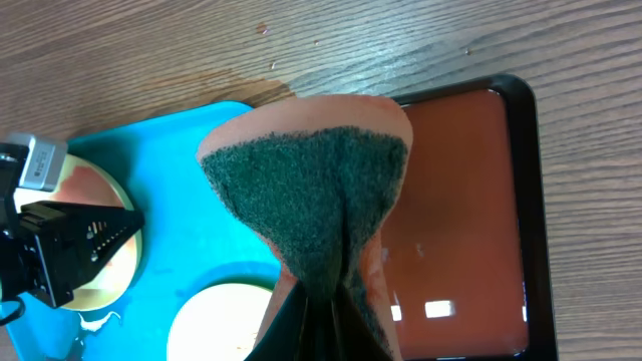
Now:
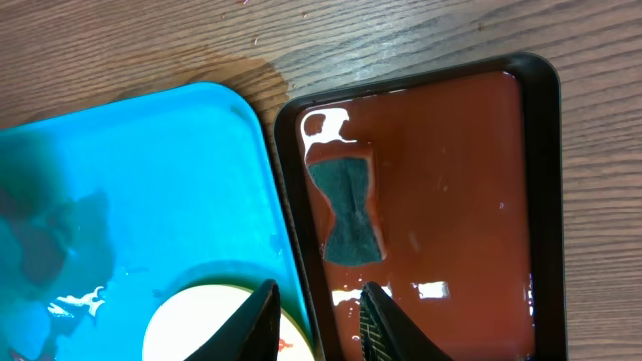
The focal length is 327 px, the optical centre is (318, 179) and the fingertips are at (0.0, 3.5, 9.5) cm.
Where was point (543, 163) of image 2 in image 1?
[526, 170]
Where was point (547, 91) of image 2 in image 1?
[525, 107]
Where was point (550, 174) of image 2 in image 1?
[533, 180]
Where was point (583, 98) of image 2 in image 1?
[561, 112]
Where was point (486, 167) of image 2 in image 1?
[478, 175]
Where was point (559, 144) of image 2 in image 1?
[538, 153]
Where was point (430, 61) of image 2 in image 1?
[426, 81]
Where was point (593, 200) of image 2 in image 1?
[575, 202]
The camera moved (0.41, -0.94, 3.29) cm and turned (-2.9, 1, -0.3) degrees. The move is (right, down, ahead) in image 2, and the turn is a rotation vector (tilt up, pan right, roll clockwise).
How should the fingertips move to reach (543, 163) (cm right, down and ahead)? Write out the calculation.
Same point in image 1: (526, 170)
Lens distortion: small
With the camera's turn undone = (526, 170) rotated by (2.9, -1, 0.3) degrees = (519, 155)
Disparity in x = 519 - 543 = -24 px
Pixels from centre = 519 - 318 = 201 px
Depth = (focal length × move right - pixels from centre × move ahead) / disparity = (327 × 0.41 - 201 × 3.29) / (-24) = (134.07 - 661.29) / (-24) = -527.22 / (-24) = 22.0 cm
Right of the camera ≈ 15.3 cm
Down from the camera ≈ -1.0 cm
Offset = (right, down, depth) - fingertips = (15.3, -1.0, 22.0) - (0.0, 3.5, 9.5) = (15.3, -4.5, 12.5) cm
Would the fingertips close on that exact spot? no
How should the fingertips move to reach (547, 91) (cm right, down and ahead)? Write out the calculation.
Same point in image 1: (525, 107)
Lens distortion: small
With the camera's turn undone = (525, 107) rotated by (2.9, -1, 0.3) degrees = (520, 91)
Disparity in x = 520 - 547 = -27 px
Pixels from centre = 520 - 318 = 202 px
Depth = (focal length × move right - pixels from centre × move ahead) / disparity = (327 × 0.41 - 202 × 3.29) / (-27) = (134.07 - 664.58) / (-27) = -530.51 / (-27) = 19.6 cm
Right of the camera ≈ 13.9 cm
Down from the camera ≈ -5.3 cm
Offset = (right, down, depth) - fingertips = (13.9, -5.3, 19.6) - (0.0, 3.5, 9.5) = (13.9, -8.8, 10.1) cm
Would the fingertips close on that exact spot? no
